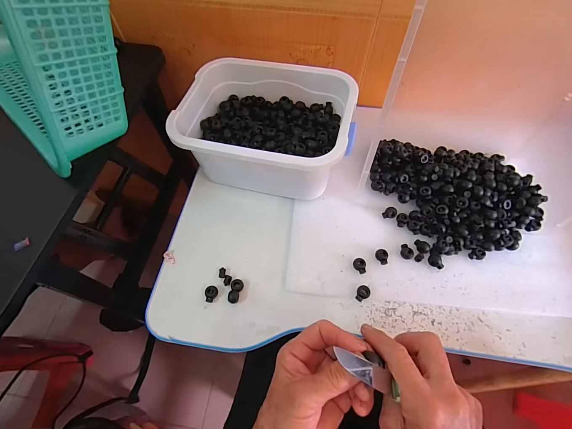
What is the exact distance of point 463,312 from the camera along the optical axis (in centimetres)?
39.1

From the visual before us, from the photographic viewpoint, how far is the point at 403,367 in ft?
0.749

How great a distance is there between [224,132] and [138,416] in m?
0.860

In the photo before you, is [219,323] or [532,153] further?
[532,153]

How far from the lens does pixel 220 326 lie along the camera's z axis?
385 mm

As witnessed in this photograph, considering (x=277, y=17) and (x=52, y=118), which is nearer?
(x=52, y=118)

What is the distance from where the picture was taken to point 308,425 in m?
0.230

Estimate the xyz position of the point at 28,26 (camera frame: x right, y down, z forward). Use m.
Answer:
(-0.222, -0.162, 0.245)

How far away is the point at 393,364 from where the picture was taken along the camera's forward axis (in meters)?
0.233

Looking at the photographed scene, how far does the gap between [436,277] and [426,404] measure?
23.1 centimetres

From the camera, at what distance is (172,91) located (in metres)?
0.584

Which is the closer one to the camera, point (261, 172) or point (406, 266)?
point (406, 266)

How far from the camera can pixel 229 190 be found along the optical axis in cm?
48.4

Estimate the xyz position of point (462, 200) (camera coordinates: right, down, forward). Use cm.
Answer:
(26.1, -2.1, 42.1)

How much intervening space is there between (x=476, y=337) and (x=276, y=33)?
0.555m

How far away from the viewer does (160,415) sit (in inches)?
34.15

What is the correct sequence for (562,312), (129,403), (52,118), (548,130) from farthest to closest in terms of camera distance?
(129,403)
(548,130)
(562,312)
(52,118)

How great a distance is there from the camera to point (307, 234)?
1.438ft

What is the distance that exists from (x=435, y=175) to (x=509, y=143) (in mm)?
162

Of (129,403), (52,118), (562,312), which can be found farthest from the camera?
(129,403)

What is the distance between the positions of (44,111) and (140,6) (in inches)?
12.88

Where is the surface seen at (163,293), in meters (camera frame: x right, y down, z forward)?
(-0.173, 0.112, 0.403)

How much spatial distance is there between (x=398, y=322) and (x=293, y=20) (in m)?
0.490
